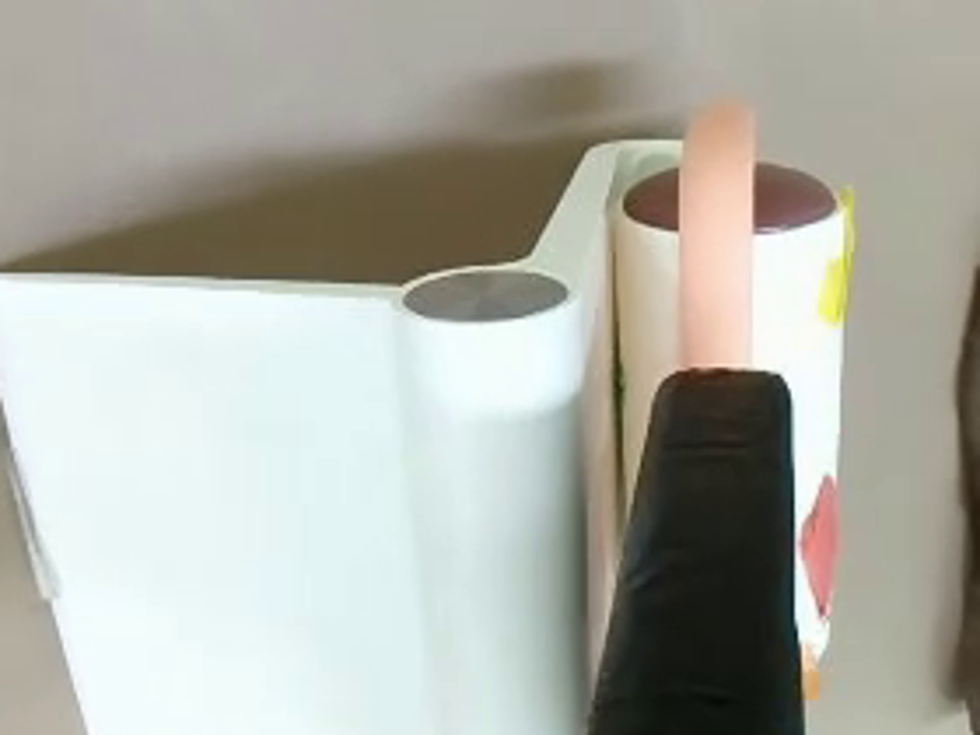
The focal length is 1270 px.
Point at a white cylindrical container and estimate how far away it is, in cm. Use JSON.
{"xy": [491, 337], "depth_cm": 16.0}
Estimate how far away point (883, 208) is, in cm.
30.5
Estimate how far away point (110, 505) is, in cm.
21.2
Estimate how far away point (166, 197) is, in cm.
21.4
